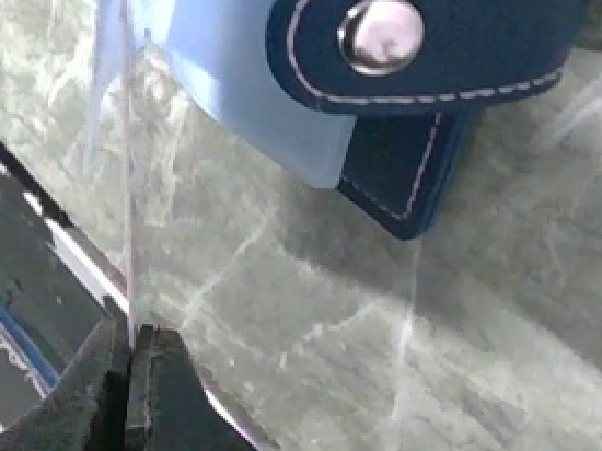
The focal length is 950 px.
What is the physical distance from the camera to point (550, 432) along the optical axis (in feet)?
0.53

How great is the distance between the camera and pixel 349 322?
19.0 cm

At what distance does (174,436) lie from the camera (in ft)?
0.30

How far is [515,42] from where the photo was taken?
0.12 metres

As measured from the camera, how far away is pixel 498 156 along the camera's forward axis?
0.15 m

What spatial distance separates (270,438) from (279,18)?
0.456 ft

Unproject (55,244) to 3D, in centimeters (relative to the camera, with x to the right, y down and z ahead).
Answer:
(-7.4, 0.6, 28.1)

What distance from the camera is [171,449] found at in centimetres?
8.9

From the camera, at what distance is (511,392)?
16.4 centimetres

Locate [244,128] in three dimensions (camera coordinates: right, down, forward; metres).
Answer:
(-0.011, -0.017, 0.168)

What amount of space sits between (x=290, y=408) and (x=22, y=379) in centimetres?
14.0

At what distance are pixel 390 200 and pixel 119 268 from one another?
0.12 meters

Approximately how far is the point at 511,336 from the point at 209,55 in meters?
0.07

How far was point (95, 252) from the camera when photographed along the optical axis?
267 mm

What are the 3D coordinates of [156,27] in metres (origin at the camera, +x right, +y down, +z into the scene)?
(-0.028, -0.038, 0.178)

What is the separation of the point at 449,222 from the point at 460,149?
0.01 meters

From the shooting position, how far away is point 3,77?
0.27 metres
